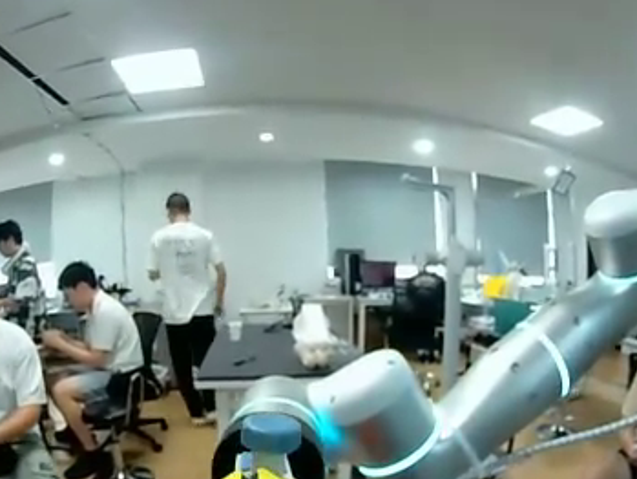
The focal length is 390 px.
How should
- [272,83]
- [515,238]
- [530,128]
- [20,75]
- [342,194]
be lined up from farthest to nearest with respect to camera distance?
1. [515,238]
2. [342,194]
3. [530,128]
4. [272,83]
5. [20,75]

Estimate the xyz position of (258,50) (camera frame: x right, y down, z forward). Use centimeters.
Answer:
(-34.7, -133.7, 245.9)

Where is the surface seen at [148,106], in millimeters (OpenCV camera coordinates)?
(-1447, -1277, 3153)

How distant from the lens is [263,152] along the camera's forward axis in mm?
4708

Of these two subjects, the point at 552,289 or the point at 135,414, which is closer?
the point at 135,414

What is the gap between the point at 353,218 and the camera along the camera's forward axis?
5297 millimetres

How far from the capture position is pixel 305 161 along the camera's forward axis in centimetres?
515.4

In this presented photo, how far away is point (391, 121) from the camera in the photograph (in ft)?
11.964

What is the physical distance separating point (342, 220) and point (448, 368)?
339.7 centimetres

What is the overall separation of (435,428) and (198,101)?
134.62 inches

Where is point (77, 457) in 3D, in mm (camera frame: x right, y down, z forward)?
(-1460, 1291, 1751)

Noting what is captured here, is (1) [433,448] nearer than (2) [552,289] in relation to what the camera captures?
Yes

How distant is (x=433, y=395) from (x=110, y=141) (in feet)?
13.002

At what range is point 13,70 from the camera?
1857 millimetres

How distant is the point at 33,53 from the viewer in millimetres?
1786

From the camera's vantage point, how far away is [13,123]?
8.638ft

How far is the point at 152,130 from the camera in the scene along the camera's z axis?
11.358 feet

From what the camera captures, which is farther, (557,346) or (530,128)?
(530,128)

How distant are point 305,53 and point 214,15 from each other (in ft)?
2.515

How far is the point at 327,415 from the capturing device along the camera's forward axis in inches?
13.48

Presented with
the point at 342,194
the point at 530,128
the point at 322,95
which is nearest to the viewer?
the point at 322,95

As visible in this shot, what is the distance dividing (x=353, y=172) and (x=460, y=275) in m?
3.470

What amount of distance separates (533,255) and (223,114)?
517.4cm
